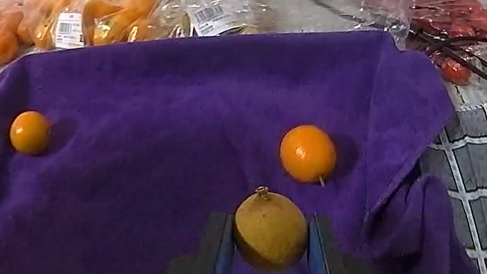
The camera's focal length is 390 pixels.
the yellowish round fruit seen at (269,231) grasp width (mm): 24
purple cloth position in the image: (169,152)
